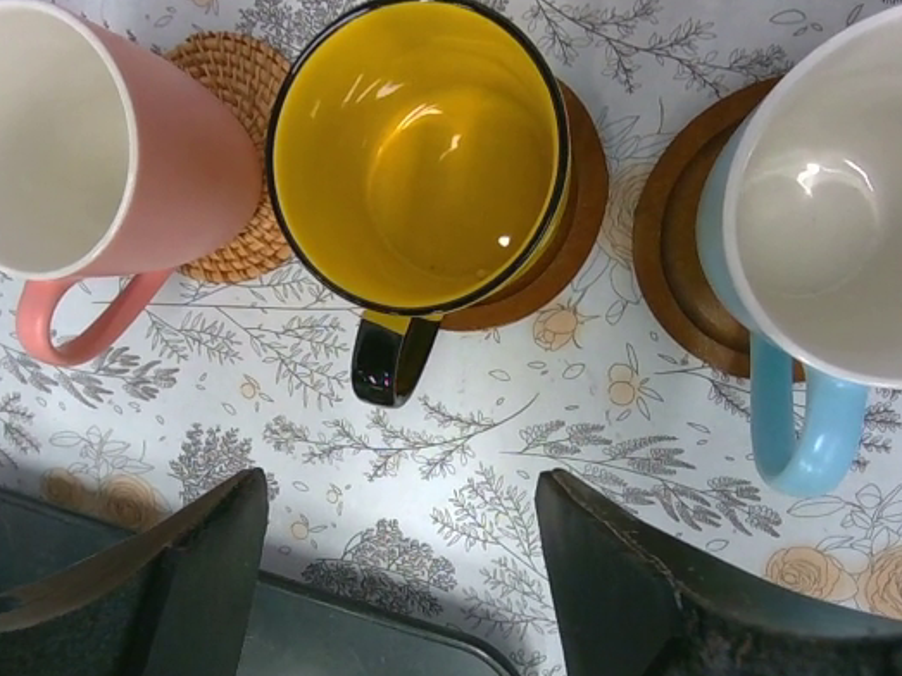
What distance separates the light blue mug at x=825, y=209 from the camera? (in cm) about 23.4 cm
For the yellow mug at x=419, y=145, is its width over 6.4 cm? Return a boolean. true
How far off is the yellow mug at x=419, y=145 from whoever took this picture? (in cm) about 26.8 cm
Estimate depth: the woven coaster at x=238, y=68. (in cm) about 28.9 cm
